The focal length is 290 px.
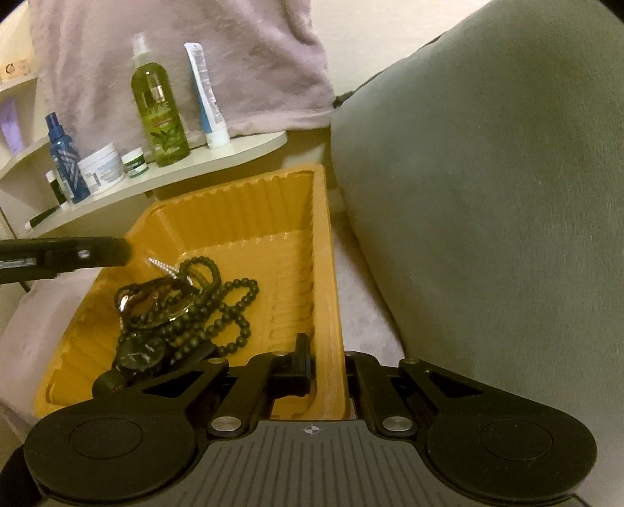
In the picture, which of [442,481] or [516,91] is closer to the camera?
[442,481]

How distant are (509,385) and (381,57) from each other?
0.39 meters

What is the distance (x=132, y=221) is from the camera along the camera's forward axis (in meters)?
0.42

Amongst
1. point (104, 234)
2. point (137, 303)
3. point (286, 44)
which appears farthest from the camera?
point (104, 234)

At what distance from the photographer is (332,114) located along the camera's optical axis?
0.30 m

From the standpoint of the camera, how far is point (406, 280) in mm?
167

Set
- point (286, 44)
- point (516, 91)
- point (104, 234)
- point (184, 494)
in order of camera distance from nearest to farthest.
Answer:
point (184, 494), point (516, 91), point (286, 44), point (104, 234)

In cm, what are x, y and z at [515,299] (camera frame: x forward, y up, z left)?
(10.1, -1.2, -8.6)

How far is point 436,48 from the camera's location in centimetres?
12.8

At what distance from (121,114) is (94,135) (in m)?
0.06

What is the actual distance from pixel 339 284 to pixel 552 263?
175 millimetres

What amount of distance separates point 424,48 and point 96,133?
0.42m

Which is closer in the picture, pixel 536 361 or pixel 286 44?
pixel 536 361

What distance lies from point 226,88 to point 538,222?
1.120 feet

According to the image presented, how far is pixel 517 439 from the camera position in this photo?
1.64 inches

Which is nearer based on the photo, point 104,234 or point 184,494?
point 184,494

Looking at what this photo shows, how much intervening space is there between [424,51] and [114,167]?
380 millimetres

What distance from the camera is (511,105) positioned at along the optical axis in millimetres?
86

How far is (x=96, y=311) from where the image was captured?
0.620 ft

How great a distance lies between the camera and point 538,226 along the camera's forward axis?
0.09 meters

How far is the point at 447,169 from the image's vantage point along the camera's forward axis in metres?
0.12

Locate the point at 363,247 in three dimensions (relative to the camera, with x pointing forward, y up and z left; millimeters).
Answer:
(218, 17, -39)

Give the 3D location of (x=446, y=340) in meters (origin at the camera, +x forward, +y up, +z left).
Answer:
(0.142, -0.038, -0.072)
